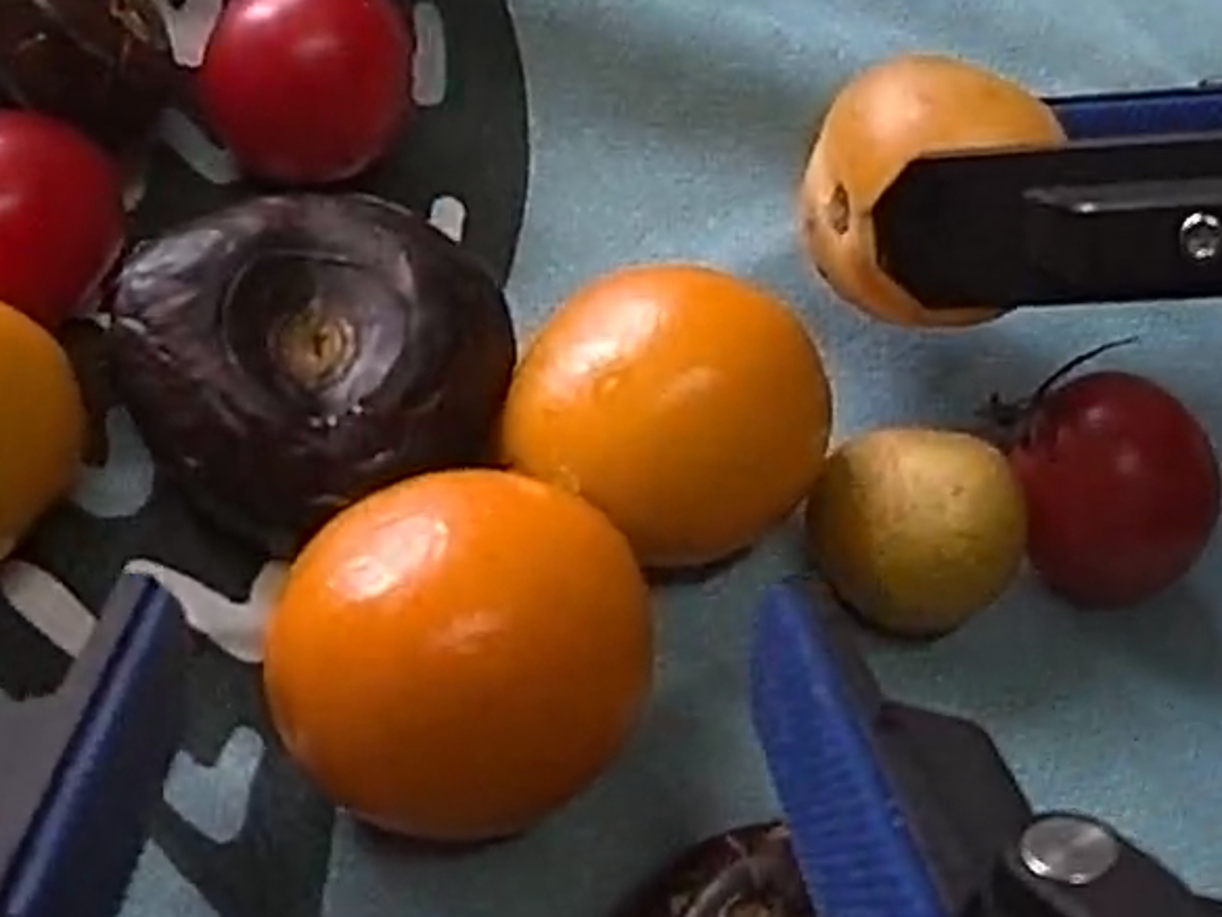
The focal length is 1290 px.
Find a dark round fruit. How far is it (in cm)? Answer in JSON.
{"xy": [296, 352], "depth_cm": 14.5}
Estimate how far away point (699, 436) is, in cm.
14.0
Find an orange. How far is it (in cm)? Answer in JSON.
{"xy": [459, 637], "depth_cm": 11.2}
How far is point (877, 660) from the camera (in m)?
0.151
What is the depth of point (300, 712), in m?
0.115
